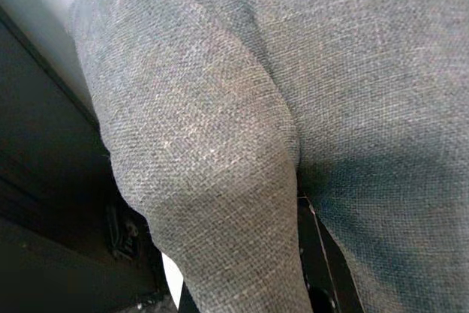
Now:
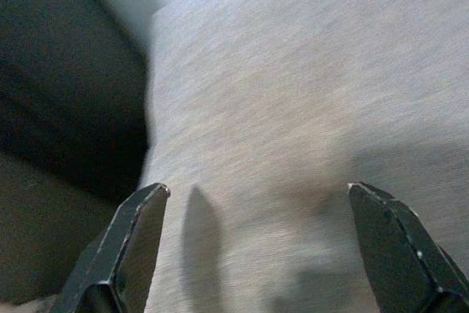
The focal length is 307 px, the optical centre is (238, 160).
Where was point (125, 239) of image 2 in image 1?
on the gripper
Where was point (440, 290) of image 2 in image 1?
on the gripper
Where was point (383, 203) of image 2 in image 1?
on the gripper
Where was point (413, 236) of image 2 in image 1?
on the gripper
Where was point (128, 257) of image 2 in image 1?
on the gripper
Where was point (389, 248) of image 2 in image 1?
on the gripper
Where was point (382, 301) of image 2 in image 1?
on the gripper
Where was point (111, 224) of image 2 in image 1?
on the gripper
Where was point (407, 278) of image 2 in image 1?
on the gripper
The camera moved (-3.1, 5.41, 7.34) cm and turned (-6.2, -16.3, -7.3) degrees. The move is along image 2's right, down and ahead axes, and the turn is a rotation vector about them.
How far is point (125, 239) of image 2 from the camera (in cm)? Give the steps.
Match in image 1: it moves with the camera, so can't triangulate
Estimated depth ≈ 7.3 cm
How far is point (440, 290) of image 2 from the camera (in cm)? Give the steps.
Match in image 1: it moves with the camera, so can't triangulate
Estimated depth ≈ 6.4 cm
